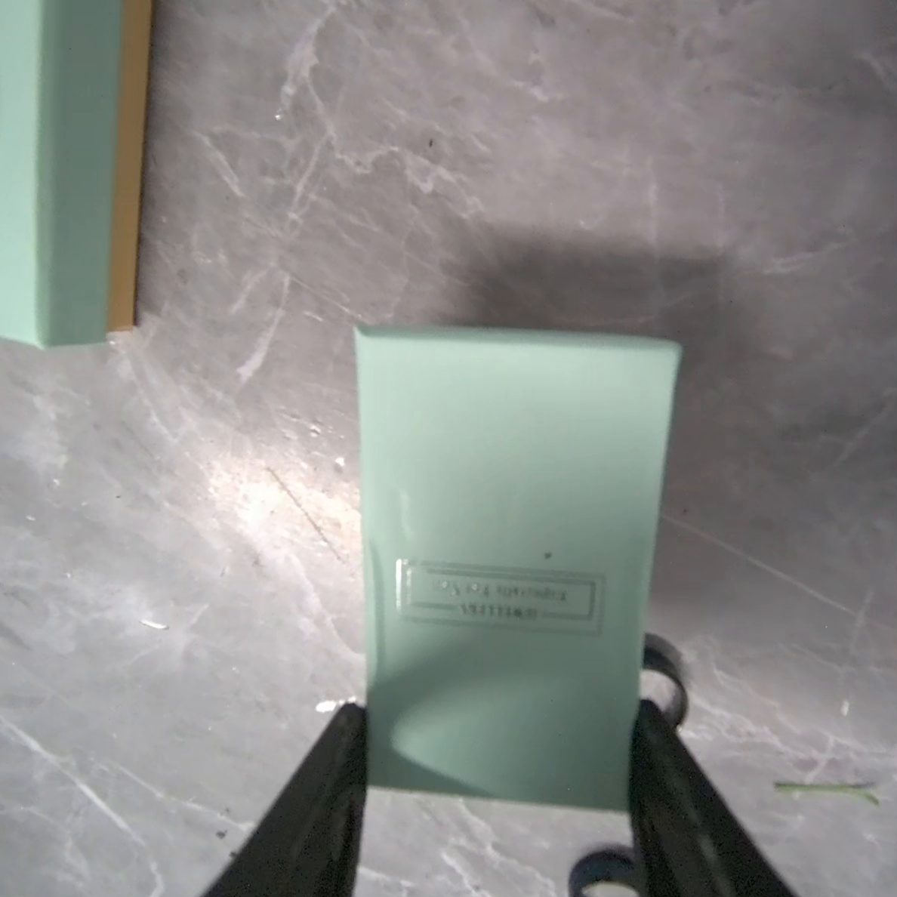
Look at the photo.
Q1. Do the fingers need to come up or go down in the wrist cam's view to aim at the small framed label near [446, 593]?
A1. Up, in the image.

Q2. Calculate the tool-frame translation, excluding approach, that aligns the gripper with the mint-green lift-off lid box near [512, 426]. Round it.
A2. That's 0 inches to the right and 2 inches up.

